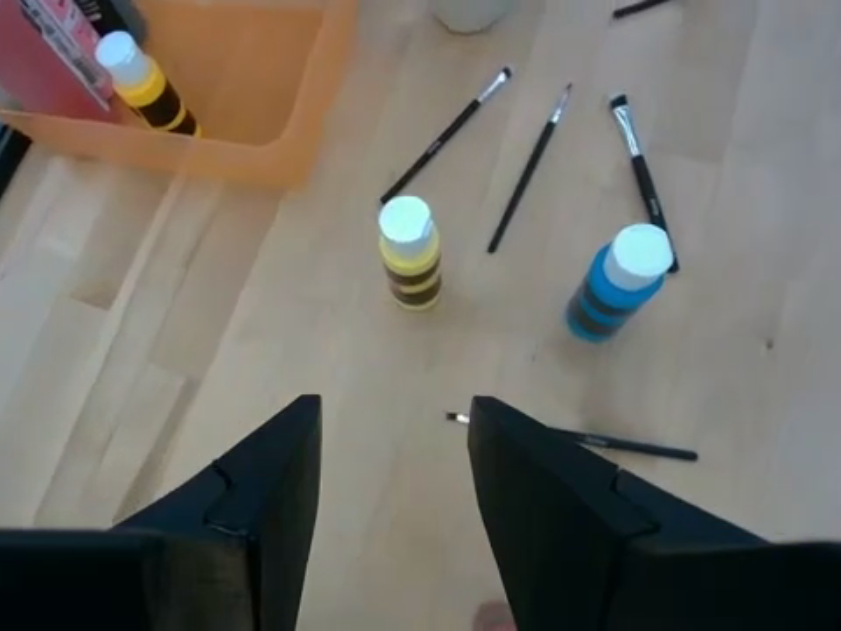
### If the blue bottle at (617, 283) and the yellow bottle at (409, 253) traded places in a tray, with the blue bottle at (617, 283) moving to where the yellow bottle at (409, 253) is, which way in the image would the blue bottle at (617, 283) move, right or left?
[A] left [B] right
[A] left

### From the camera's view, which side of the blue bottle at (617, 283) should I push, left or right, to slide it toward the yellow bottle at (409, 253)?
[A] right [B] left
[A] right

